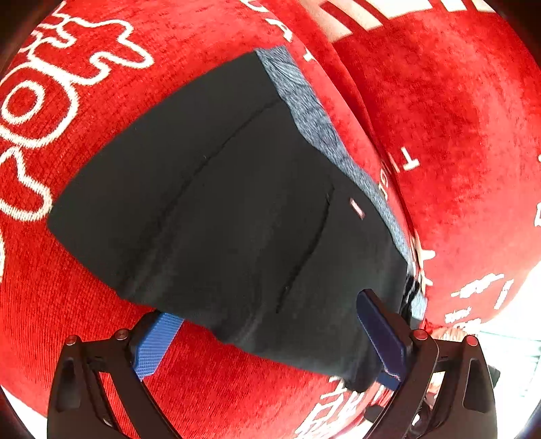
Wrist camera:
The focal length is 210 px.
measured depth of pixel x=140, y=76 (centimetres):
9
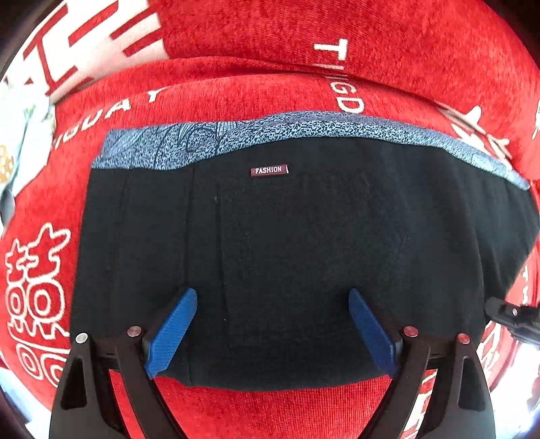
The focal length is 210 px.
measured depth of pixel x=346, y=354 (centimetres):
10
